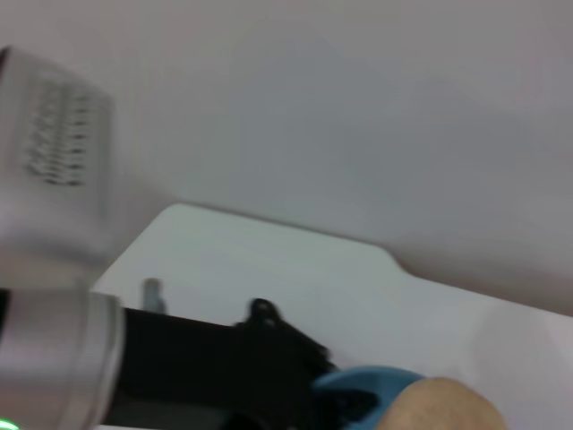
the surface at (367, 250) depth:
54.1cm
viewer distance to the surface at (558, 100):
30.3cm
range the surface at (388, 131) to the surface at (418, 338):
17.2cm
